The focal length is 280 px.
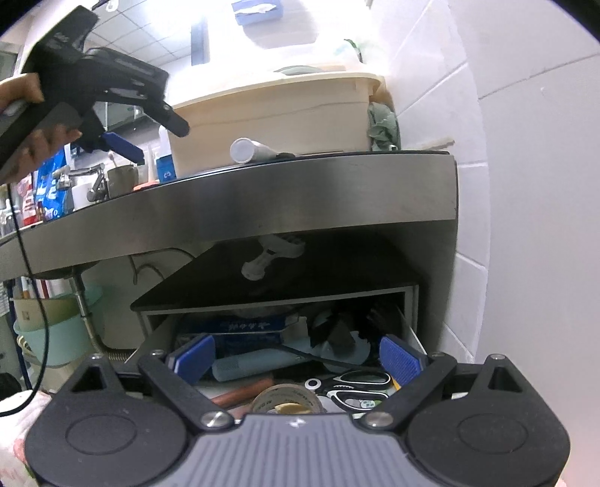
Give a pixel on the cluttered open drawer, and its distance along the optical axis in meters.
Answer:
[407,330], 0.357 meters

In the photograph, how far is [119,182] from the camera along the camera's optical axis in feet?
2.317

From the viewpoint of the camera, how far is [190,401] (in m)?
0.064

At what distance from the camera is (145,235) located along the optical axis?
11.69 inches

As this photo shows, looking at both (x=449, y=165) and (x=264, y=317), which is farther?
(x=264, y=317)

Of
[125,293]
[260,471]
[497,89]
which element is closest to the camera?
[260,471]

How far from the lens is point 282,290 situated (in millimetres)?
418

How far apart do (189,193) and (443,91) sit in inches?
11.82

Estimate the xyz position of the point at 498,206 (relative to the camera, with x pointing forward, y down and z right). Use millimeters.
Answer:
(189, -56, 171)

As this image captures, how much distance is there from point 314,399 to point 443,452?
0.958ft

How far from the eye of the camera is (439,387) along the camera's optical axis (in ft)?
0.227

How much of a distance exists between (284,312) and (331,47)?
607 mm

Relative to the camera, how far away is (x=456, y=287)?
0.297 m

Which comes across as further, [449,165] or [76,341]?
[76,341]

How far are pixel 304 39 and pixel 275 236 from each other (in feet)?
2.191

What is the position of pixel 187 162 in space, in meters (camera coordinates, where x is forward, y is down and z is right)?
(0.470, -0.209, -0.208)

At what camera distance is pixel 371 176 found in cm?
26.5

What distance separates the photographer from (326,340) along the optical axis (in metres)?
0.400
